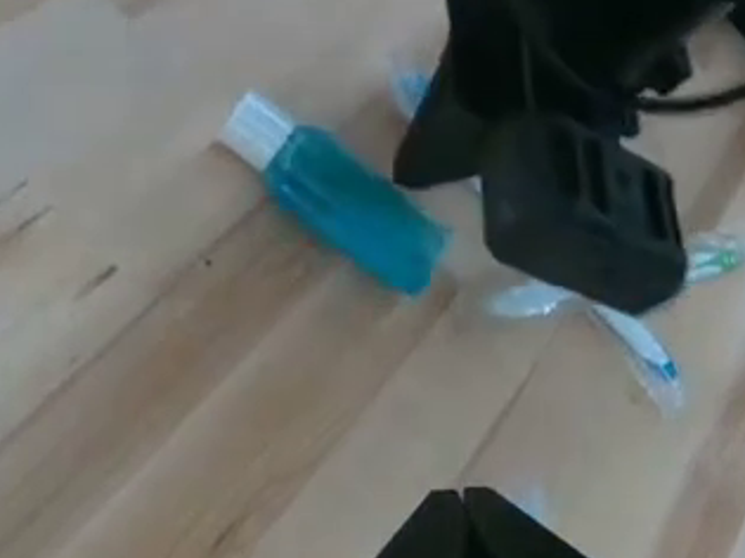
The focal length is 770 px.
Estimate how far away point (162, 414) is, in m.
0.24
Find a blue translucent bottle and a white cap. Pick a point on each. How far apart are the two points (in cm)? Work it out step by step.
Blue translucent bottle: pixel (332, 192), depth ≈ 27.3 cm
White cap: pixel (258, 126), depth ≈ 26.4 cm
Offset in the image plane ≈ 3.2 cm
Depth offset = 27.3 - 26.4 = 0.9 cm
Straight-line distance = sqrt(offset in the image plane^2 + depth offset^2) = sqrt(3.2^2 + 0.9^2) = 3.3 cm
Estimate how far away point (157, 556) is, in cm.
23.0
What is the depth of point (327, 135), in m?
0.28
